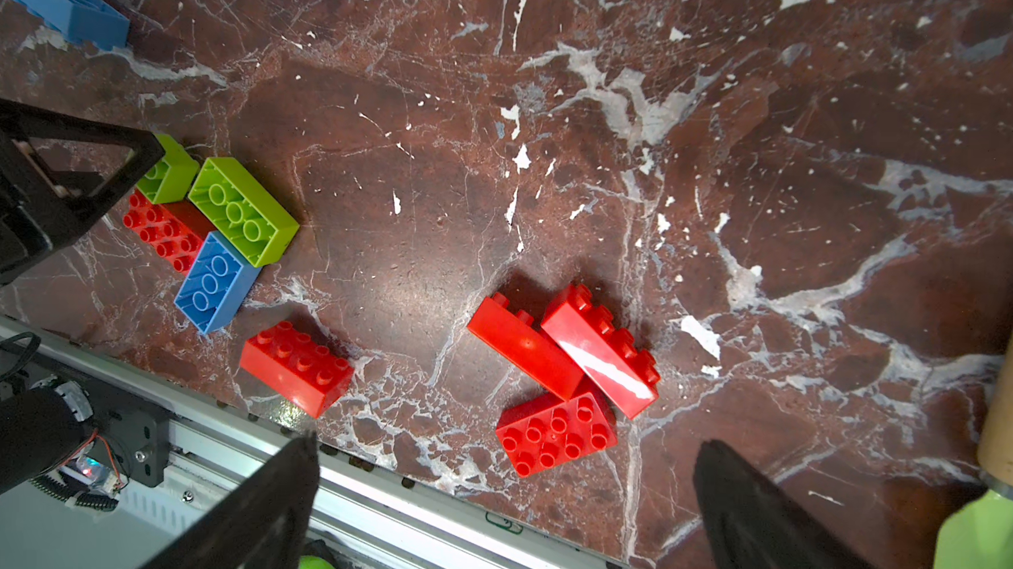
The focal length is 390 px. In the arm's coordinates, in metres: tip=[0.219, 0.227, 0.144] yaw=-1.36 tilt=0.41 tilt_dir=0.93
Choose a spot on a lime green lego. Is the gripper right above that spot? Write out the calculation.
Lime green lego: pixel (239, 207)
Where the gripper would land: (554, 307)
Error right in the picture ≈ -0.201 m
Error up in the picture ≈ 0.043 m
Picture right, in the arm's axes = (cos(yaw), sin(yaw)) = (cos(-1.36), sin(-1.36)) = (0.209, -0.978)
Picture up, in the arm's axes = (-sin(yaw), cos(yaw)) = (0.978, 0.209)
Move = error right × picture right + error up × picture up = -0.201 × (0.209, -0.978) + 0.043 × (0.978, 0.209) = (0.000, 0.206) m
New position = tip + move = (0.219, 0.227) + (0.000, 0.206) = (0.219, 0.433) m
Distance to move = √(0.000² + 0.206²) = 0.206 m
Lined up (within 0.02 m)? 0.206 ≥ 0.02, so no
